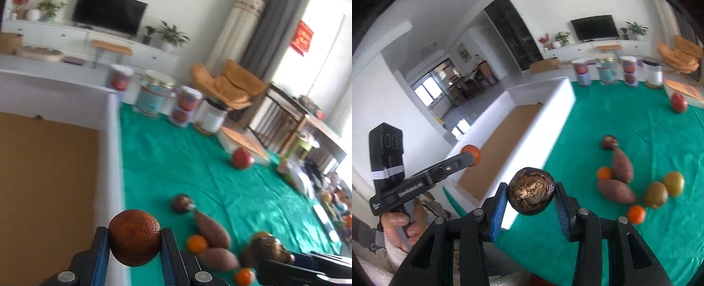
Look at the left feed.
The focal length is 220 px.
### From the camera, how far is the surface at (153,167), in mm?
472 mm

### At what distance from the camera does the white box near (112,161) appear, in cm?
27.6 cm

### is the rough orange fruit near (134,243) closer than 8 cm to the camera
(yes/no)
no

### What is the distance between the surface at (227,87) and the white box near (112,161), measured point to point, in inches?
90.2 in

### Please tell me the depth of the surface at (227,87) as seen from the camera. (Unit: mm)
2379 mm

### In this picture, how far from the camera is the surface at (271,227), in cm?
49.4 cm

